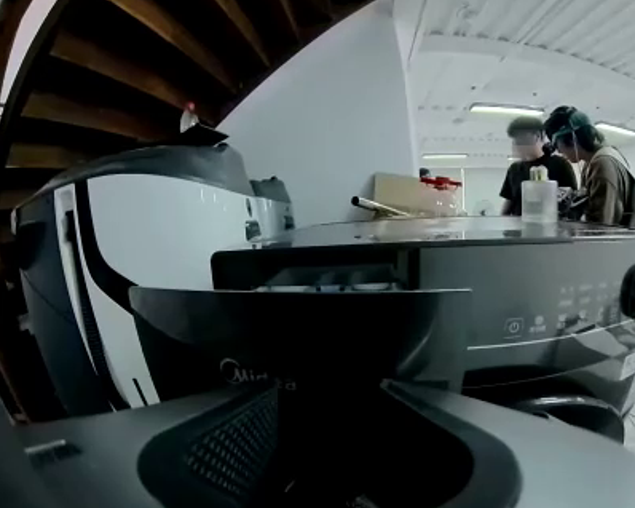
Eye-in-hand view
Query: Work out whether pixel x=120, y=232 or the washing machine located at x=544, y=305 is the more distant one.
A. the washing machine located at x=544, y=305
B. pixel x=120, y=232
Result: B
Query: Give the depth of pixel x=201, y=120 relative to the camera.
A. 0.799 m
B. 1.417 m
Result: B
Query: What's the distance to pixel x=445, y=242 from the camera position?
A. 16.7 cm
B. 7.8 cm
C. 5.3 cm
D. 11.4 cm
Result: A
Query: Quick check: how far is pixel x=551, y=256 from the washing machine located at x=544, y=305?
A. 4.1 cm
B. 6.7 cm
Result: A
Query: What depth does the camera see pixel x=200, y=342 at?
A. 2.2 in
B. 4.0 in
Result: B
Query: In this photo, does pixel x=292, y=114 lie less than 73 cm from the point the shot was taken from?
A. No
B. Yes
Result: A
